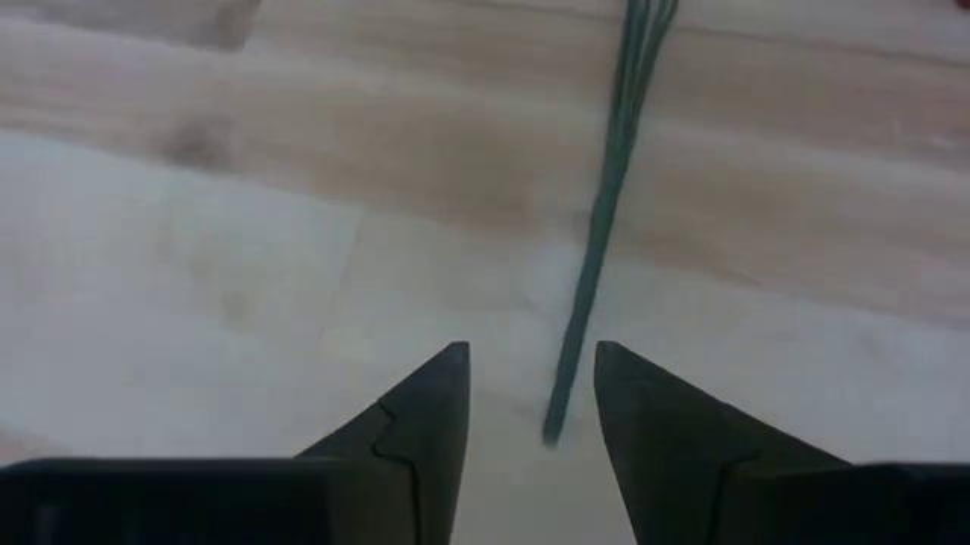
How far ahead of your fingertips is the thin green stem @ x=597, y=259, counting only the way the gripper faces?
Still 3.1 cm.

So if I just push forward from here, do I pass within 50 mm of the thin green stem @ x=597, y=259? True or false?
True

